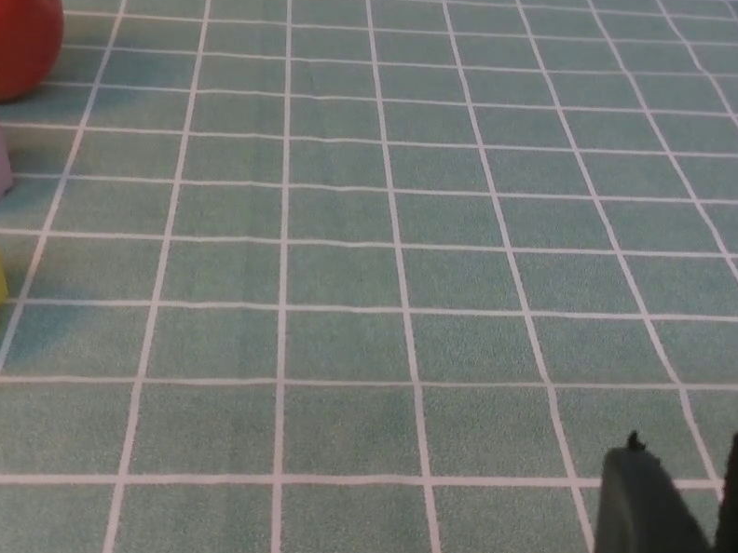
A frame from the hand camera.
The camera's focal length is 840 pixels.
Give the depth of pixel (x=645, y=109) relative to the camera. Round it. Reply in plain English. Pixel (x=645, y=109) has a depth from the camera of 18 inches.
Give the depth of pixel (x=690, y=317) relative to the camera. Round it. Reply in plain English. Pixel (x=690, y=317) has a depth from the camera of 13 inches.
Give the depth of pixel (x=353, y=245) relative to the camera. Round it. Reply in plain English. Pixel (x=353, y=245) has a depth from the camera of 14 inches.
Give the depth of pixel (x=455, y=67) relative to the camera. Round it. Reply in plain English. Pixel (x=455, y=67) has a depth from the camera of 19 inches.
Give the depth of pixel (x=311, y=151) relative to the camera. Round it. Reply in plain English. Pixel (x=311, y=151) has a depth from the camera of 16 inches.
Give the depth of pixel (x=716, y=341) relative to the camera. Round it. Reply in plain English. Pixel (x=716, y=341) has a depth from the camera of 13 inches.
